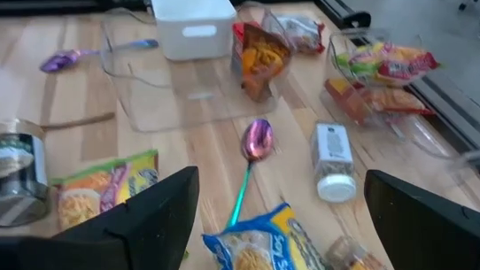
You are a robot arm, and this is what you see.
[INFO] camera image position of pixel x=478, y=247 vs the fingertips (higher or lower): Lower
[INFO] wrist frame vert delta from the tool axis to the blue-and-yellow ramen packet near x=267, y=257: Down 14.4 cm
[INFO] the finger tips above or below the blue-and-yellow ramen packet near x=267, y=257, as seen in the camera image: Above
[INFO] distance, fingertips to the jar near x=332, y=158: 26.3 cm
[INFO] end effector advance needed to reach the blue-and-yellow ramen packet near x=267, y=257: 10.9 cm
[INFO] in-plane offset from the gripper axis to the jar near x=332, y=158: Right 8.2 cm, then down 10.1 cm
